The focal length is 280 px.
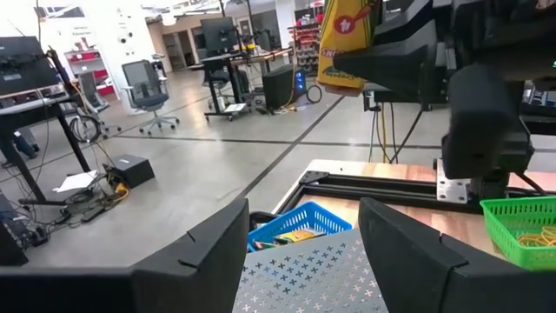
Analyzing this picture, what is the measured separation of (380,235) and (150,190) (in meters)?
3.092

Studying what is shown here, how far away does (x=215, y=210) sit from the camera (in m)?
2.334

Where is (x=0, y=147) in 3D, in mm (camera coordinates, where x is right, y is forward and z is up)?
(-2443, 2434, 103)

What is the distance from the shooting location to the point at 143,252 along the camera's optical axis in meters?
2.002

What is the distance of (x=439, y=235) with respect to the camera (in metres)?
0.074

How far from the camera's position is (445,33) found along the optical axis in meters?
0.186

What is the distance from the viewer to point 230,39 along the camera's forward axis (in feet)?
15.045

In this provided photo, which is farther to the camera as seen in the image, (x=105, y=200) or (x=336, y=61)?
(x=105, y=200)

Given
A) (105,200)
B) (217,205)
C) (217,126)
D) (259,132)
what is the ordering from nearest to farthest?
(217,205), (105,200), (259,132), (217,126)

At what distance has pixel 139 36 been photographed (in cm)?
562.0

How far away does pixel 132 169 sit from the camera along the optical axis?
2940 millimetres

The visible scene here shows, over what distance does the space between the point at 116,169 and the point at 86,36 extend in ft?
12.789

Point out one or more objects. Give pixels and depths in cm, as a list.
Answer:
- blue bin (291, 223): 53.0 cm

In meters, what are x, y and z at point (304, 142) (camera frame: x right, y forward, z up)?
(0.284, 3.339, 0.201)

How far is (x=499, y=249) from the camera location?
1.431 ft

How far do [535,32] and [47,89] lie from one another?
10.986ft

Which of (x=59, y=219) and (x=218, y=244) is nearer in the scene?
(x=218, y=244)

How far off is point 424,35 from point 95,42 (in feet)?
20.827
